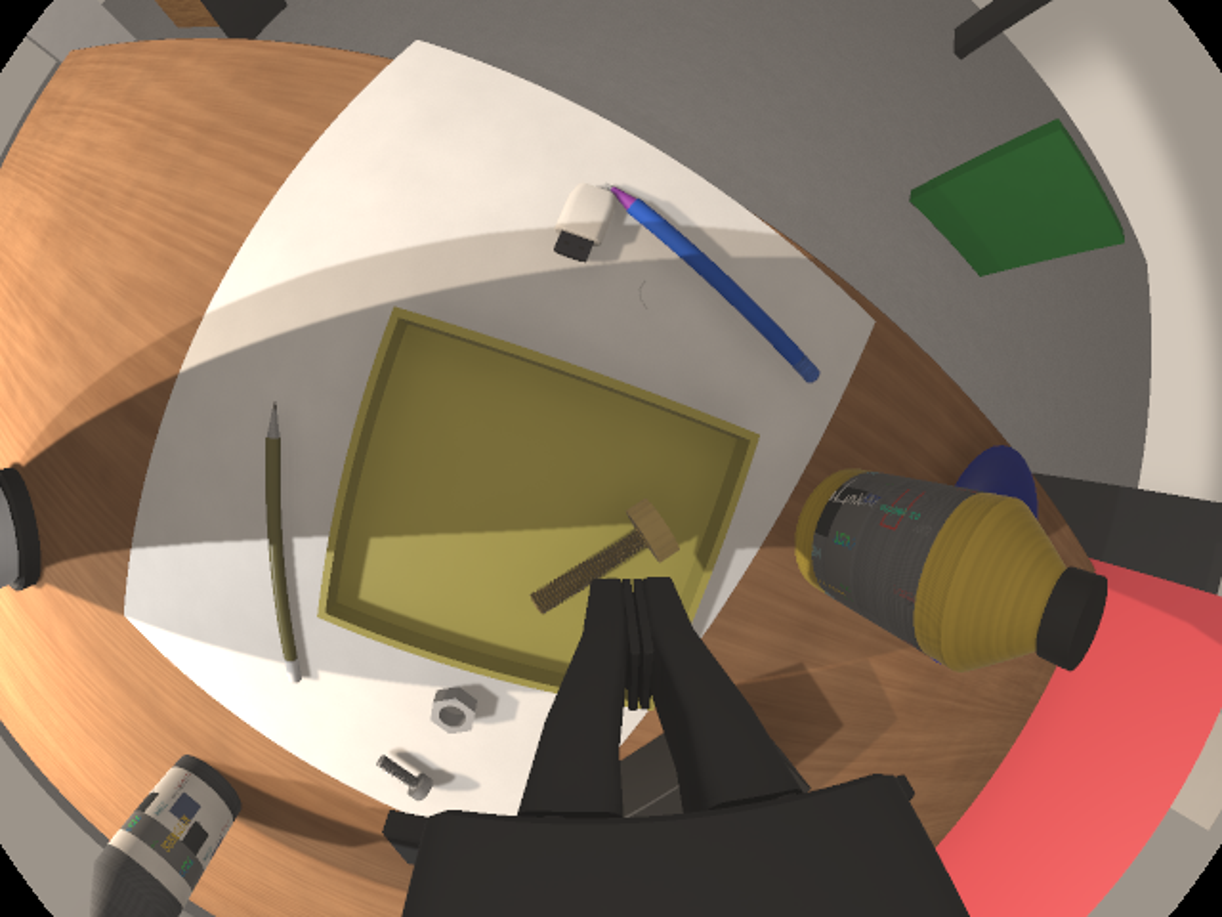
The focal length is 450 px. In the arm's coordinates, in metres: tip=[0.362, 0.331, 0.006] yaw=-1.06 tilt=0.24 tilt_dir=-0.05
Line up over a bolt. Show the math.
Bolt: pixel (589, 570)
Spot straight below the gripper: (607, 560)
Error right in the picture ~ -0.009 m
Error up in the picture ~ 0.002 m
Picture right, in the arm's axes = (cos(yaw), sin(yaw)) = (cos(-1.06), sin(-1.06)) = (0.489, -0.872)
Picture up, in the arm's axes = (-sin(yaw), cos(yaw)) = (0.872, 0.489)
Move = error right * picture right + error up * picture up = -0.009 * (0.489, -0.872) + 0.002 * (0.872, 0.489) = (-0.003, 0.009) m
Goal = tip + move = (0.362, 0.331) + (-0.003, 0.009) = (0.359, 0.340) m
Length of the move = sqrt((-0.003)**2 + 0.009**2) = 0.009 m
Lined up already (within 0.02 m)? 0.009 < 0.02, so yes
